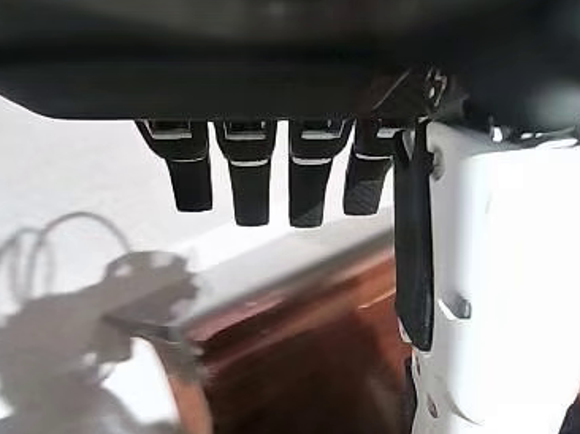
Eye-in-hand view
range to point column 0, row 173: 54 centimeters.
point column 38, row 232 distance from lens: 54 centimeters.
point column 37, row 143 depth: 57 centimeters.
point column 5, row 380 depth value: 50 centimeters.
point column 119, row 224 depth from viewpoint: 58 centimeters.
